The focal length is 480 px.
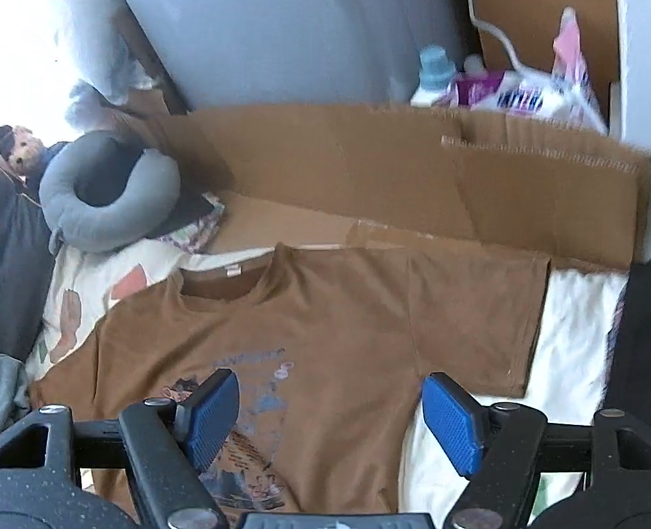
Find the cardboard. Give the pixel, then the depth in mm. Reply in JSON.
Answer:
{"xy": [410, 170], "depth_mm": 648}

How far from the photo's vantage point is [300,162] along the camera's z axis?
0.798 meters

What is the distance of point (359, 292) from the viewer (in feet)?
2.262

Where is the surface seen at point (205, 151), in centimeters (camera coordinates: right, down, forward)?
(-23.6, -22.1, 91.0)

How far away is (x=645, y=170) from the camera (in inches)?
16.26

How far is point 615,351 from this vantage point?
40.0 centimetres

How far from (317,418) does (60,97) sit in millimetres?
806

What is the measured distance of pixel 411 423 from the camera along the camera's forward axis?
545 mm

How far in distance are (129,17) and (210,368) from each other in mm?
635

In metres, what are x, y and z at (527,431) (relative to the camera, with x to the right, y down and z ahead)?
(0.037, 0.031, 0.080)

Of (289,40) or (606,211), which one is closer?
(606,211)

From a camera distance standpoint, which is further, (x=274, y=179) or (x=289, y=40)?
(x=274, y=179)

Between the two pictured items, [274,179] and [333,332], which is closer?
[333,332]

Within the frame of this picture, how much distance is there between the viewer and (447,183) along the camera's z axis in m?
0.618

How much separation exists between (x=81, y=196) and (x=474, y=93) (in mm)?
739

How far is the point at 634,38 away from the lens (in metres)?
0.337

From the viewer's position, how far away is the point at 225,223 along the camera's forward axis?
0.954 m

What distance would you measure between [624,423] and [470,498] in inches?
1.58

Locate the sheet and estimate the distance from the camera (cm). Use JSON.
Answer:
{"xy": [573, 339], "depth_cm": 51.9}
